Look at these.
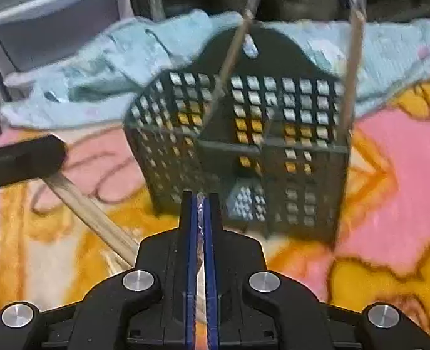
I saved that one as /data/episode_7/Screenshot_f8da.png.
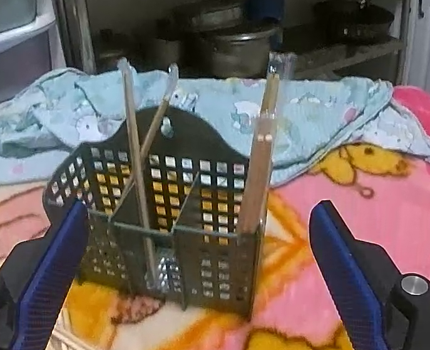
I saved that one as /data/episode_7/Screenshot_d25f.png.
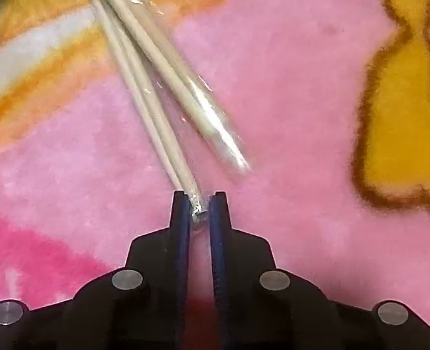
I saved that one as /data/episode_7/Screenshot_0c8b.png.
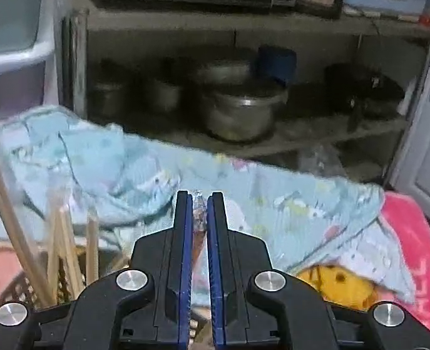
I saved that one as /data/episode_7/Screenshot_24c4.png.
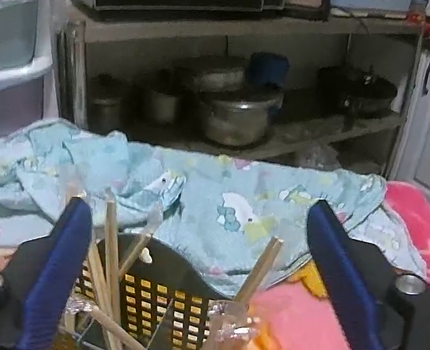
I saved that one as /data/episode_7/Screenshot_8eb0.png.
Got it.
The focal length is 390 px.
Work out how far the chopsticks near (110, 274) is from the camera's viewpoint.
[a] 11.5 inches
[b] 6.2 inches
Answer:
a
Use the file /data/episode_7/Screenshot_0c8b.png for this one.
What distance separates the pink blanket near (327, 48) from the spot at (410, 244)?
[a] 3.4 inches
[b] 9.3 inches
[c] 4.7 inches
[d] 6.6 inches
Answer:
a
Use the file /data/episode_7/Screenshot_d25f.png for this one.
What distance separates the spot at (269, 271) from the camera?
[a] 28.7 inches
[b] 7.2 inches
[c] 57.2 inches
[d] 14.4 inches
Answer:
d
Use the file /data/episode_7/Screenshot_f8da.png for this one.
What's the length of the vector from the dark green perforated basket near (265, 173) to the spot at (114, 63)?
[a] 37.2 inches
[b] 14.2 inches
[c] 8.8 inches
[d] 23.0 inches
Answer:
b
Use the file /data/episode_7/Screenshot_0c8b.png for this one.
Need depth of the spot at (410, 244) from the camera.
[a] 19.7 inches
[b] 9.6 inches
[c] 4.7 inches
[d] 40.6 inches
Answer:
c
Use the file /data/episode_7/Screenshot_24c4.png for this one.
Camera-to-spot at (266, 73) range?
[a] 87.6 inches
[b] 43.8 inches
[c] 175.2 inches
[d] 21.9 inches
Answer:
b
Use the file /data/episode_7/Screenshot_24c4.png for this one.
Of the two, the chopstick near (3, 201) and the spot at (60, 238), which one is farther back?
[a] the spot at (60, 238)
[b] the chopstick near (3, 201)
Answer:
a
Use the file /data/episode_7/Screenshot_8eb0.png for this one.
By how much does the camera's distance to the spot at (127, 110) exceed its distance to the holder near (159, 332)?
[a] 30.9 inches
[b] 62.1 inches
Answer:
a
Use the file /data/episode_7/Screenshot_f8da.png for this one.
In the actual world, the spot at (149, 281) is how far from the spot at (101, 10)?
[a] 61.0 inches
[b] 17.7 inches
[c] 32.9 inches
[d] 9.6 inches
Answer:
c
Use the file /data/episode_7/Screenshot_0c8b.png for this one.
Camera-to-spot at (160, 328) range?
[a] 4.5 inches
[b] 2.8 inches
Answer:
b
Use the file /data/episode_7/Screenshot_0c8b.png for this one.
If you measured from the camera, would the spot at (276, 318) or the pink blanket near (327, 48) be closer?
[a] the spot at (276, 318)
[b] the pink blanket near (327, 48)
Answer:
a
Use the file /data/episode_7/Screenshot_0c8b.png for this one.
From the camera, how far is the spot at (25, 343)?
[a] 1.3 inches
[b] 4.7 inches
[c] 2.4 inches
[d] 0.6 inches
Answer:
c
